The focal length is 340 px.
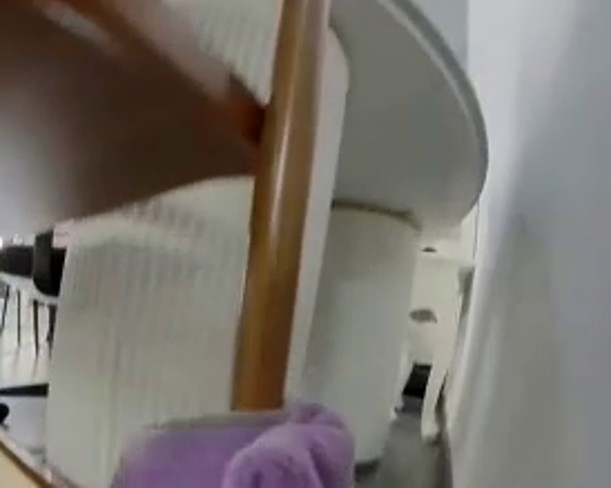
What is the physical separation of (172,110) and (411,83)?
416mm

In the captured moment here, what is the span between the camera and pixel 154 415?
20.9 cm

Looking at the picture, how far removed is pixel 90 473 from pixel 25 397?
66.9 cm

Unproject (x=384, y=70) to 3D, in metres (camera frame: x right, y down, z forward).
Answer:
(0.103, -0.228, 0.437)

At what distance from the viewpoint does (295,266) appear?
133 millimetres

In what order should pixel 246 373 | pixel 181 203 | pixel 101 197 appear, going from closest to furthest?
pixel 246 373
pixel 101 197
pixel 181 203

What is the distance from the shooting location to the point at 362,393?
2.637 feet

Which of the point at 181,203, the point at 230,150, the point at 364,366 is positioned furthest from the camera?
the point at 364,366

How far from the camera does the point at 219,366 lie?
9.06 inches

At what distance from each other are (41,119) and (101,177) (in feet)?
0.183

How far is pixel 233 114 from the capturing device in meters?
0.145

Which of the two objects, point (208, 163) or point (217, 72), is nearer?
point (217, 72)

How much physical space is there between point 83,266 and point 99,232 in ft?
0.111

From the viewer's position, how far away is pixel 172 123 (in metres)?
0.131

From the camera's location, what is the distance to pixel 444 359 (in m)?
1.333

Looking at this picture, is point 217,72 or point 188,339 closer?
point 217,72

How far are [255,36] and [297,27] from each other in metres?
0.152

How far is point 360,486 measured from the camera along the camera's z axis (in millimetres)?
690

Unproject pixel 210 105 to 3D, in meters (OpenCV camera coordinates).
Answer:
(-0.034, -0.052, 0.123)

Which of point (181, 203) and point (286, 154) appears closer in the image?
point (286, 154)

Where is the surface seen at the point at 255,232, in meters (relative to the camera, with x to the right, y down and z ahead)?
(-0.019, -0.005, 0.132)

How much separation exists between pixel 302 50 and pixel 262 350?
136 mm

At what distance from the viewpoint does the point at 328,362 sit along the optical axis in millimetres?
815
